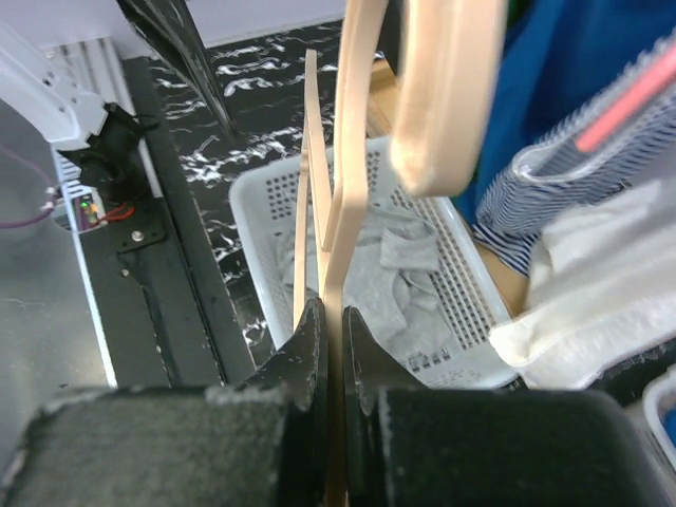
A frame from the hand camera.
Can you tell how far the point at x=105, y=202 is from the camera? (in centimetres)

58.5 centimetres

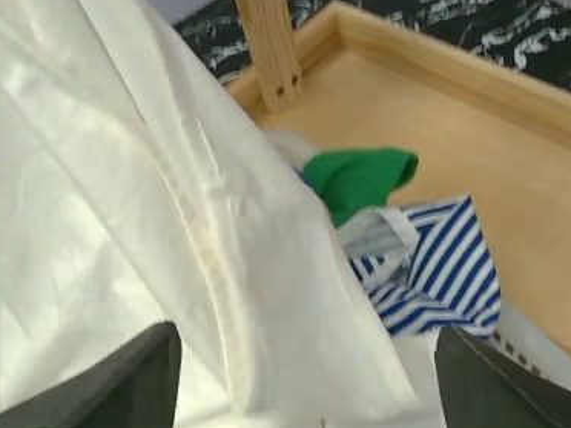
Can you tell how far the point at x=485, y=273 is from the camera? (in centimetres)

34.8 centimetres

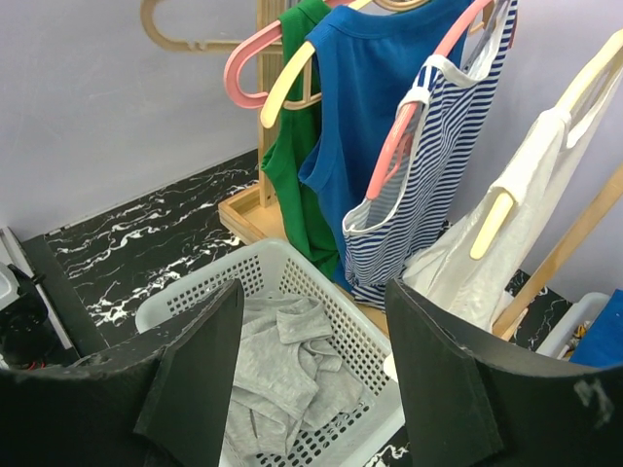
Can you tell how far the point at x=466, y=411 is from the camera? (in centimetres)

7.0 centimetres

